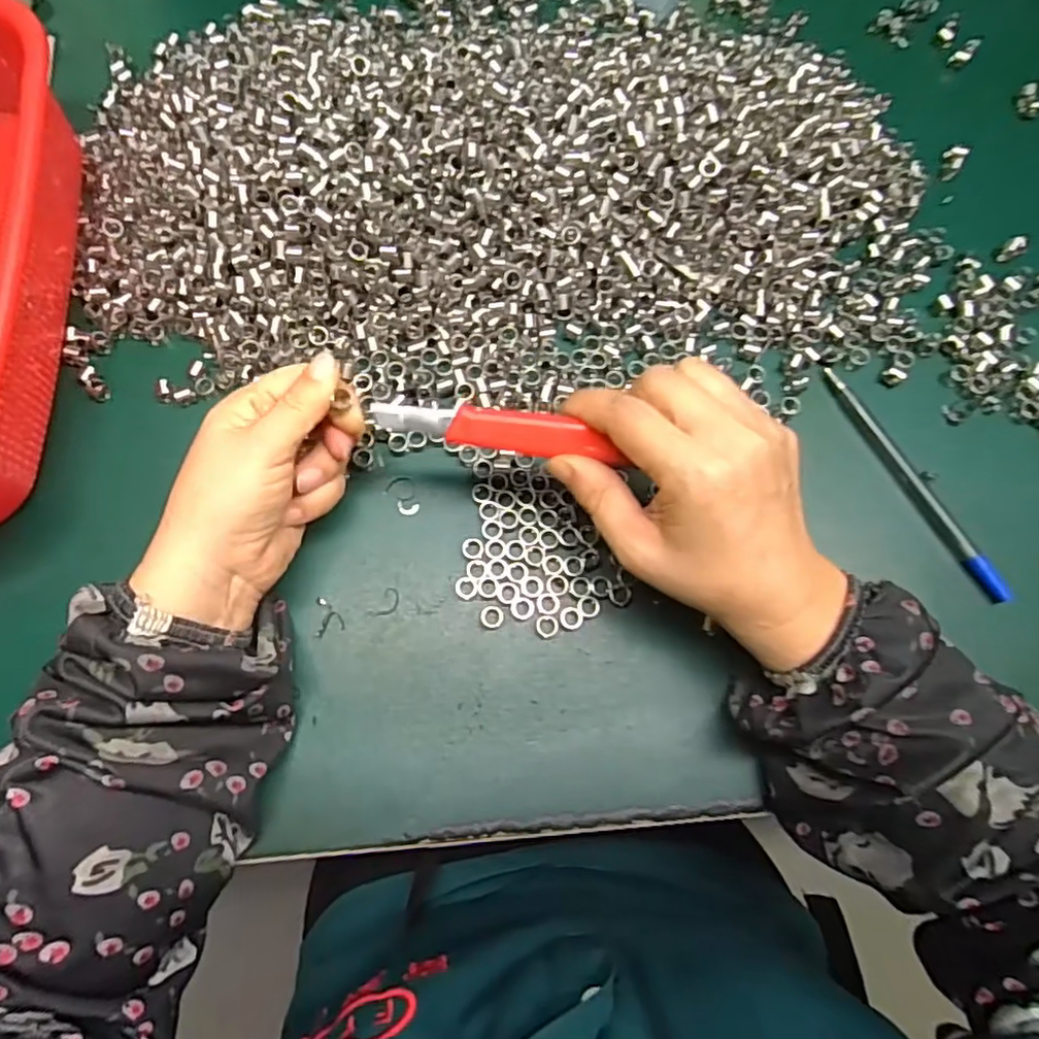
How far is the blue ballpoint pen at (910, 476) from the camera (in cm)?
33.4
